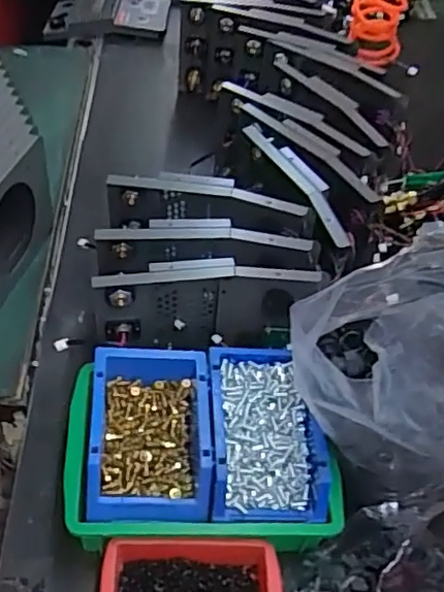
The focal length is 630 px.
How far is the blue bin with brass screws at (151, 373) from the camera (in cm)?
57.3
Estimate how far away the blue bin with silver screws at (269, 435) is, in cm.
57.9
